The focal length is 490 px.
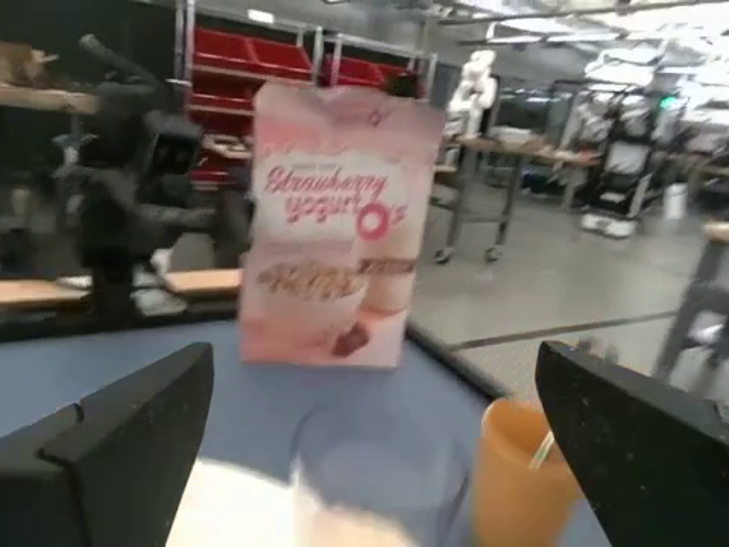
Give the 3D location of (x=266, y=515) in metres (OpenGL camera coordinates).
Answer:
(-0.073, -0.179, -0.355)

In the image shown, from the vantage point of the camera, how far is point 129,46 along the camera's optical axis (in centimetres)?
381.3

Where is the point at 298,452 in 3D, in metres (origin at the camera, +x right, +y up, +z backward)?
(-0.059, -0.157, -0.426)

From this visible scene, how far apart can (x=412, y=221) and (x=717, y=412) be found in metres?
0.471

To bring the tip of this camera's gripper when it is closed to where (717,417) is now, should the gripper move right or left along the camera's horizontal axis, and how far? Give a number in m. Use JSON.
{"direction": "right", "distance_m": 0.048}

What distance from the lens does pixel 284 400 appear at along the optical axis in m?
0.499

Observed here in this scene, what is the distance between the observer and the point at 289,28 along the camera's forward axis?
170.09 inches

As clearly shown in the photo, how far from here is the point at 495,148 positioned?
362.5cm

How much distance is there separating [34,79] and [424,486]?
296.0 centimetres

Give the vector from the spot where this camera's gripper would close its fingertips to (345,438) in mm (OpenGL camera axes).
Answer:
(-20, -136, -351)

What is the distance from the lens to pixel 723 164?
204.66 inches

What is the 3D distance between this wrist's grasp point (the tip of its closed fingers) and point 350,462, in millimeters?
353

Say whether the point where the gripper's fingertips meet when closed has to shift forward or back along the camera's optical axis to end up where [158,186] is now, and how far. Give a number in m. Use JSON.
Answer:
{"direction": "forward", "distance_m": 0.322}

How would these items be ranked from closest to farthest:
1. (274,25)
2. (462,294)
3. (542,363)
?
(542,363) < (462,294) < (274,25)

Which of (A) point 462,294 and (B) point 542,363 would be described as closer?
(B) point 542,363

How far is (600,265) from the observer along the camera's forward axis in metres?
4.448

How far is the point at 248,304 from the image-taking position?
531 millimetres

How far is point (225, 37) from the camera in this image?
399.3 cm

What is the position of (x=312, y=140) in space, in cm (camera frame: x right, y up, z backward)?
(-5.3, 13.1, -48.2)

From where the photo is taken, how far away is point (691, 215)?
536.9 centimetres

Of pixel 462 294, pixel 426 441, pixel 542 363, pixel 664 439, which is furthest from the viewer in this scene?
pixel 462 294

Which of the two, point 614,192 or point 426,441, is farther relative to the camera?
point 614,192

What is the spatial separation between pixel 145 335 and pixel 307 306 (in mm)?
204

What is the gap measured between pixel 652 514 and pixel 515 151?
3903 mm

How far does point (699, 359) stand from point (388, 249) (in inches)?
116.01

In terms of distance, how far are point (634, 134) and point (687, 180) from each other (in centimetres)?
70.3

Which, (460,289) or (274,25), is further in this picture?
(274,25)
